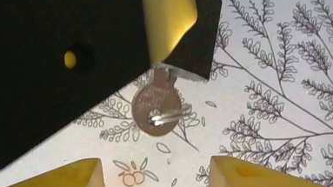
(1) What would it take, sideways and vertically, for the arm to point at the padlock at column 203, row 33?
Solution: 1.4 cm right, then 3.0 cm up
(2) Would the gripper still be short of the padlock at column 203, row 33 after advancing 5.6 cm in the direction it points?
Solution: no
